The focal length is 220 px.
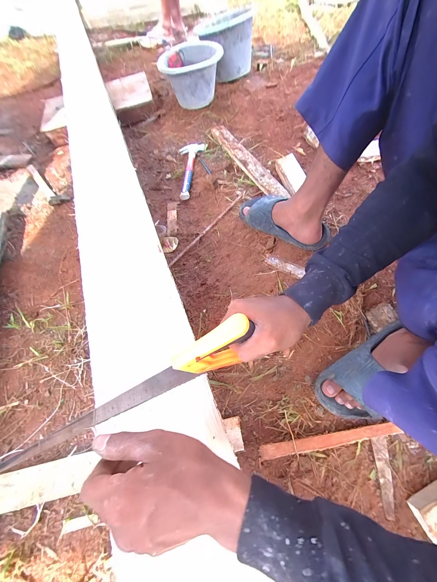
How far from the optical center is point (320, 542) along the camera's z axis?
0.524ft

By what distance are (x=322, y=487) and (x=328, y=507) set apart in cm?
28.9

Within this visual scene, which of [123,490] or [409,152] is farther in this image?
[409,152]

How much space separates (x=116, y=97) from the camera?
3.314ft

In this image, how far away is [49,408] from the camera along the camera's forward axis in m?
0.49

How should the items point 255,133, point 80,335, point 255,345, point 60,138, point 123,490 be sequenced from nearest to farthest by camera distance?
1. point 123,490
2. point 255,345
3. point 80,335
4. point 255,133
5. point 60,138

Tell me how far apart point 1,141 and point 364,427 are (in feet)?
5.79

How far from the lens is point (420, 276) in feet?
1.02

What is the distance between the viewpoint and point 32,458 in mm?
447

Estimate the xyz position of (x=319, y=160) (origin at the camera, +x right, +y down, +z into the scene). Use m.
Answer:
(0.212, -0.275, 0.471)

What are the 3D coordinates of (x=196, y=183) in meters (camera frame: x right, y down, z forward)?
(-0.080, -0.393, 0.816)

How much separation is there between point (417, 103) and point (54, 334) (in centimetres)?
84.0

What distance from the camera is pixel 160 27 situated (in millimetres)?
1559

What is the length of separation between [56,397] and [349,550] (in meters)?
0.57

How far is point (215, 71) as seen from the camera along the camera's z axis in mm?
985

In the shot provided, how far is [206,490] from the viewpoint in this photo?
182mm

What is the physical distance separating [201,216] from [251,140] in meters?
0.41

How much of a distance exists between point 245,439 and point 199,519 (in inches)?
11.76

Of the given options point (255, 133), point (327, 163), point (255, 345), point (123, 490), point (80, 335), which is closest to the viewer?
point (123, 490)

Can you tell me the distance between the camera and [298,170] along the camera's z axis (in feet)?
2.31

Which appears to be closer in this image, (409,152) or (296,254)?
(409,152)

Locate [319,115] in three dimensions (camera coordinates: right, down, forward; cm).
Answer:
(19.7, -34.4, 43.7)

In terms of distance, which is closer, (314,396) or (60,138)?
(314,396)
